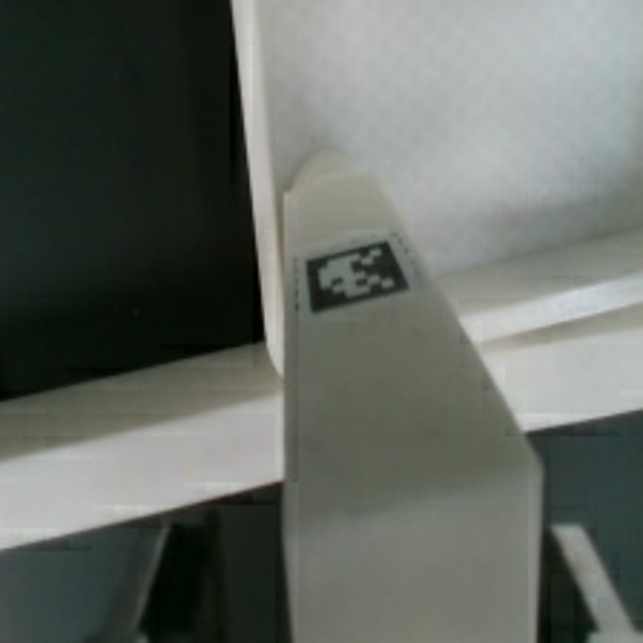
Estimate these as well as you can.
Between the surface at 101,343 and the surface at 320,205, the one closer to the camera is the surface at 320,205.
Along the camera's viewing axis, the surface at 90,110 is sixteen centimetres out.
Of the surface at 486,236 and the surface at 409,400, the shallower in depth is the surface at 409,400.
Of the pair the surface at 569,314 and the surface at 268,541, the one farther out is the surface at 268,541.
